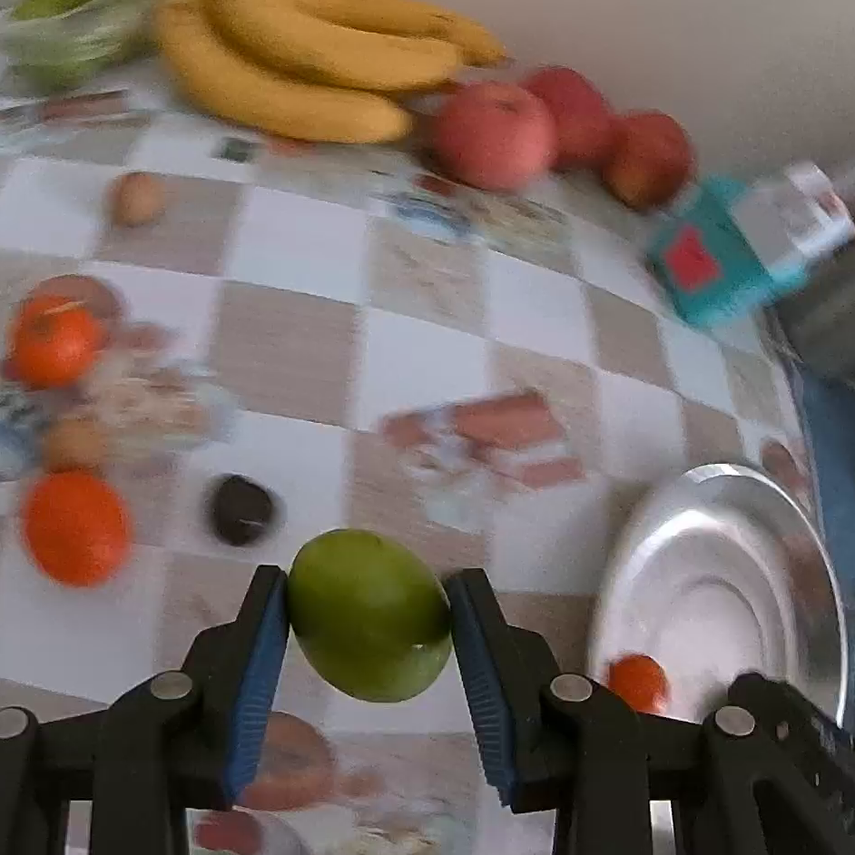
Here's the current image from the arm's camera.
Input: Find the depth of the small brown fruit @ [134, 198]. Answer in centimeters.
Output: 22.5cm
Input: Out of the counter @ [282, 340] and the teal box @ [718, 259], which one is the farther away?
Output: the teal box
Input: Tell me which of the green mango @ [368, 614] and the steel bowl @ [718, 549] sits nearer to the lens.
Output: the green mango
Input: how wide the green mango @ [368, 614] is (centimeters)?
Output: 3.4cm
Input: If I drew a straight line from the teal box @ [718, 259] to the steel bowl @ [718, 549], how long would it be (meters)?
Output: 0.183m
